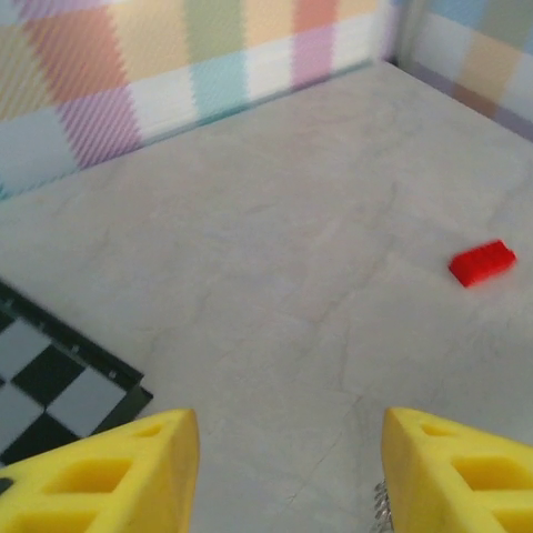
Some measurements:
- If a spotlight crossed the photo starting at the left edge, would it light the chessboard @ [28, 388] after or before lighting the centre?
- Before.
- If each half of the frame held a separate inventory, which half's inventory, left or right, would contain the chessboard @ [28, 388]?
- Left.
